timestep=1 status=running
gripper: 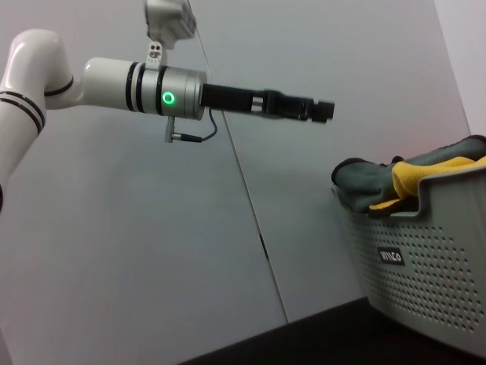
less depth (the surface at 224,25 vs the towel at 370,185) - The towel at 370,185
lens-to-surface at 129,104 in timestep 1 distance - 52.8 cm
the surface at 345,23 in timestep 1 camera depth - 76.1 cm
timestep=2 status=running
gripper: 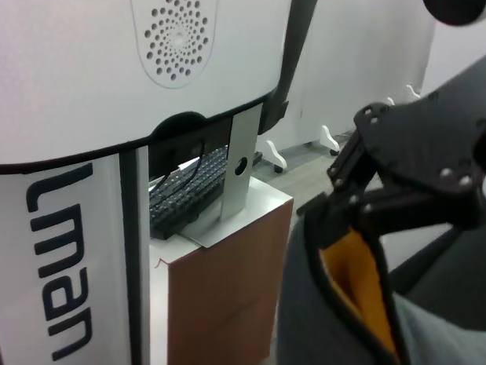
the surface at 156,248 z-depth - 86.8 cm
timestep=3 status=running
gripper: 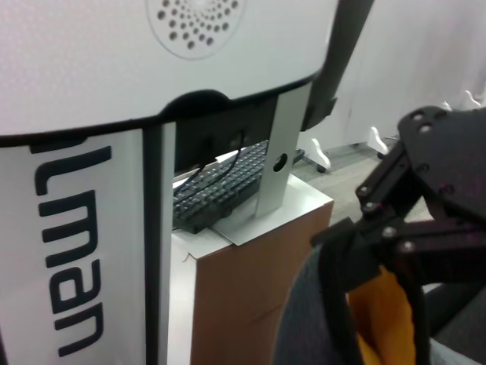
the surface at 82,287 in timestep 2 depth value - 43.8 cm
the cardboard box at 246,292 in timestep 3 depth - 95.4 cm
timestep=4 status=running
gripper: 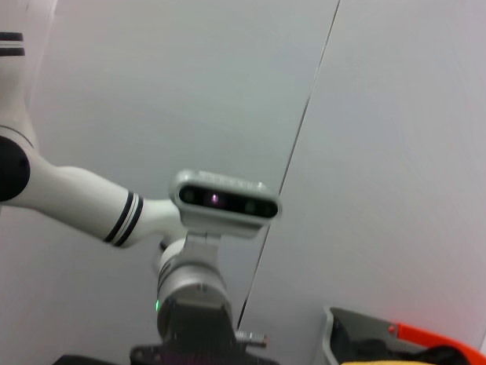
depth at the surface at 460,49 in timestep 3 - 249.1 cm
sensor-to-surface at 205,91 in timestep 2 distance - 26.6 cm
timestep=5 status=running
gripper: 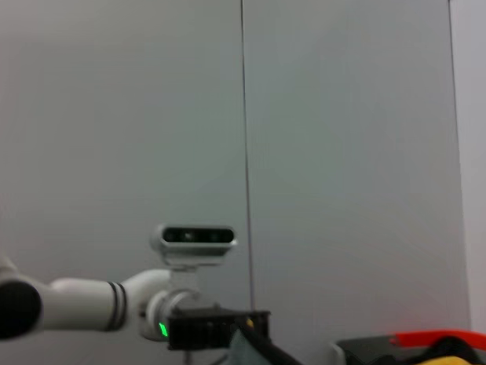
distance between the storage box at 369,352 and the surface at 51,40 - 67.9 cm
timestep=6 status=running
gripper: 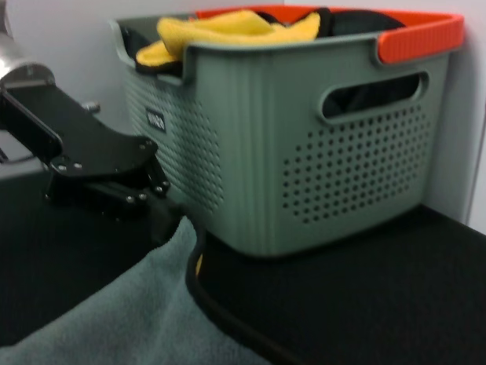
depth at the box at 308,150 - 38.1 cm
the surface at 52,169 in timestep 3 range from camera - 33.2 cm
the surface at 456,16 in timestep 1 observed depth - 76.3 cm
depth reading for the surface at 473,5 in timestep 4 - 72.5 cm
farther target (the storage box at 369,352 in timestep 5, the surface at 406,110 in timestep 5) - The surface at 406,110 in timestep 5
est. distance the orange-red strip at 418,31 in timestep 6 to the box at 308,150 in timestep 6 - 12.2 cm
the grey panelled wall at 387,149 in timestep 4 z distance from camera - 73.4 cm
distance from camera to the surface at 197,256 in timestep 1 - 71.1 cm
